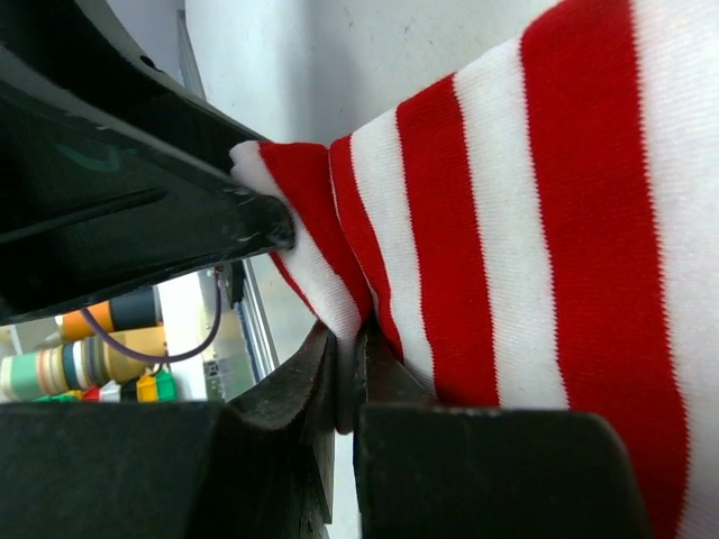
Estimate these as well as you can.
Input: Compute the distance from the fingertips to the red-and-white striped sock @ x=522, y=218.
Output: approx. 0.086 m
